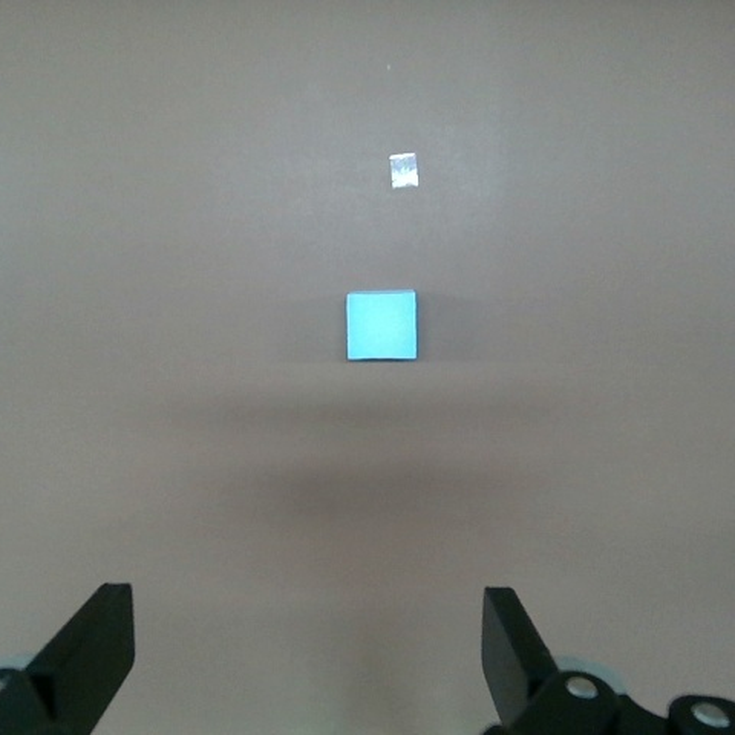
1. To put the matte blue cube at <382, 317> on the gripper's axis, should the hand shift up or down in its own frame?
Up.
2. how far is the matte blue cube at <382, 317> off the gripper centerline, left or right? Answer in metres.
0.041 m to the right.
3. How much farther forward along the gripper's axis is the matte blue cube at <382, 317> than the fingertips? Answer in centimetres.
Approx. 38.2 cm.
